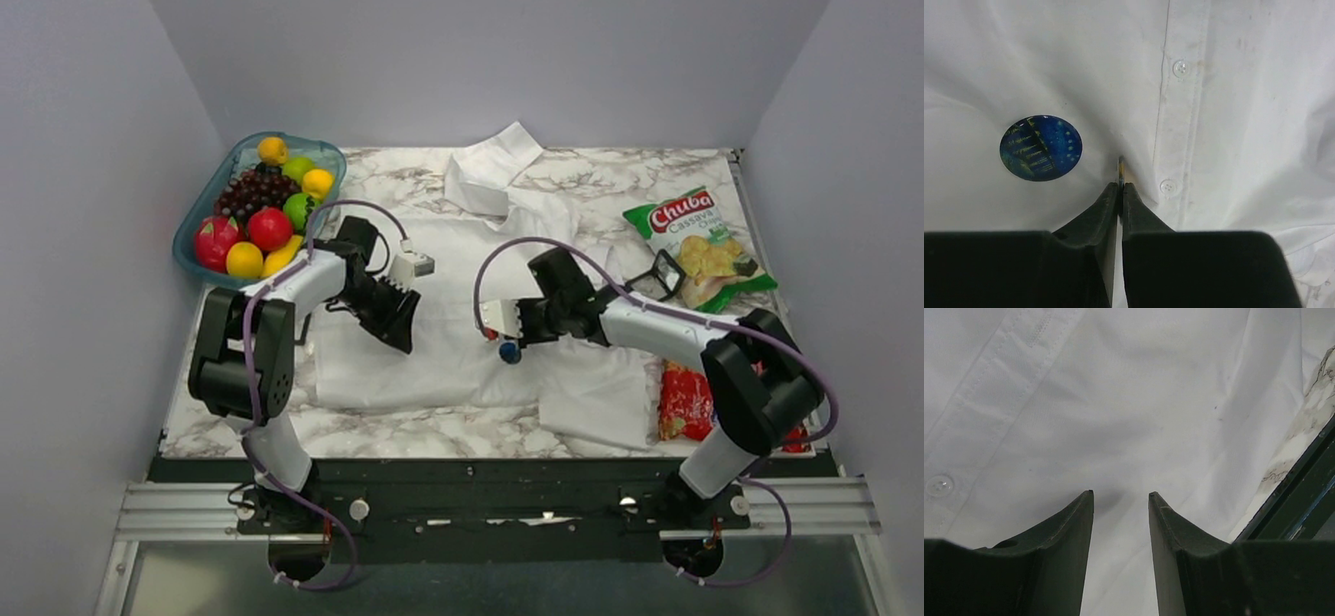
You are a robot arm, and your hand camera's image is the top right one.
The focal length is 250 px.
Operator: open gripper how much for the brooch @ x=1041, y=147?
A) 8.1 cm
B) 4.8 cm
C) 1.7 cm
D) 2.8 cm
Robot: B) 4.8 cm
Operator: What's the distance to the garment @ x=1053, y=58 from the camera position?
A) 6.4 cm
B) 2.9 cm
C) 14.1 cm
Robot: C) 14.1 cm
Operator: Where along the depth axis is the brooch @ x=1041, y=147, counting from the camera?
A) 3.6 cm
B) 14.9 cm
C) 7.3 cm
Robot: B) 14.9 cm
